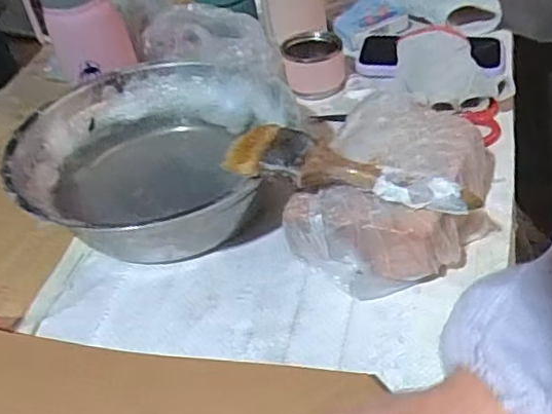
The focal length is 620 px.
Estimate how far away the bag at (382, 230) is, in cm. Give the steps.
Endpoints: (466, 118), (345, 290)
Physical size ≈ 16.5 cm
Size in pixels = √((466 − 345)² + (290 − 118)²) = 210 px
Distance = focal length × physical size ÷ size in pixels = 620 × 16.5 ÷ 210 = 48.7 cm
